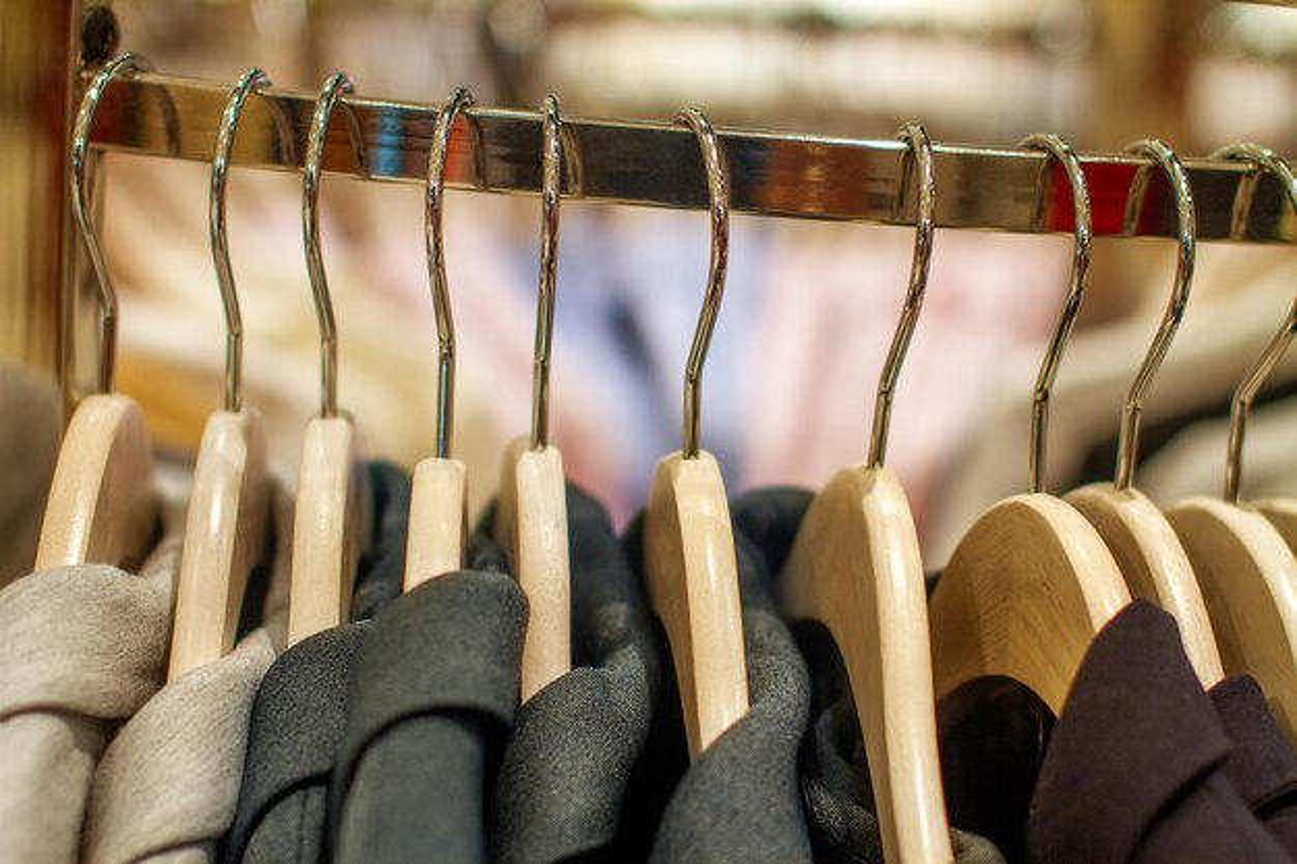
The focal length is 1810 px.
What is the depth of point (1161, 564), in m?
0.511
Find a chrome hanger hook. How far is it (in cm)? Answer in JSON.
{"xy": [440, 262], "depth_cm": 51.7}
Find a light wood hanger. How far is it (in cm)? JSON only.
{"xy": [701, 519], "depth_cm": 50.8}
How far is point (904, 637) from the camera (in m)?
0.484
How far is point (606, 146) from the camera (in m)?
0.522
